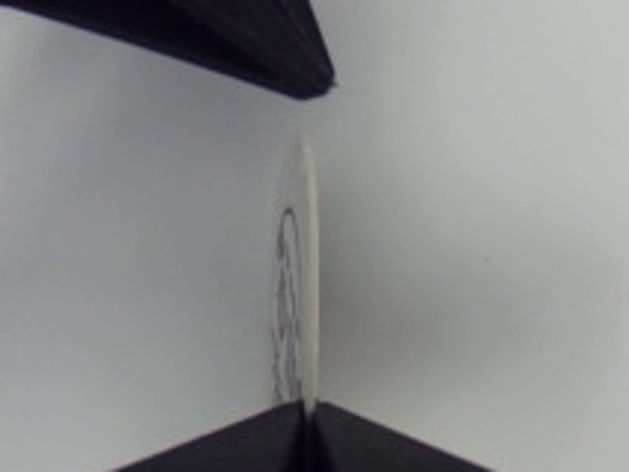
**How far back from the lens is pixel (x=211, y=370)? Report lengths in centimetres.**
Its depth is about 20.8 cm.

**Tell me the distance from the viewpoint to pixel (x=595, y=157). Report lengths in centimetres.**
Roughly 17.2 cm from the viewpoint.

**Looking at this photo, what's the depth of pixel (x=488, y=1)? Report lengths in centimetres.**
Depth: 19.3 cm.

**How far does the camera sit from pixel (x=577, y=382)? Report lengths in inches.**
6.4 in, roughly.

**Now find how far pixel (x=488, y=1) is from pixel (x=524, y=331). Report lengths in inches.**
Straight line: 3.9 in.

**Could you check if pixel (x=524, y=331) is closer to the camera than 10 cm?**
nope

